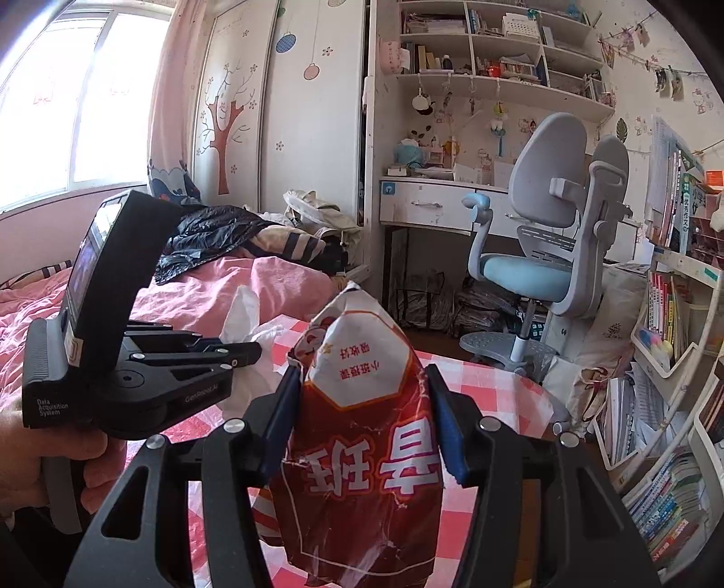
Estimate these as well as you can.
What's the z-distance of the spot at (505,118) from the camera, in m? 1.134 m
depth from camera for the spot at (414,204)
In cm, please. 112.0 cm
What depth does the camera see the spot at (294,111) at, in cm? 112.9 cm
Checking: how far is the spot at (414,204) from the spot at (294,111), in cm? 78.5 cm
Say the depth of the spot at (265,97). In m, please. 1.144 m
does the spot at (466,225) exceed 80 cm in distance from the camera yes
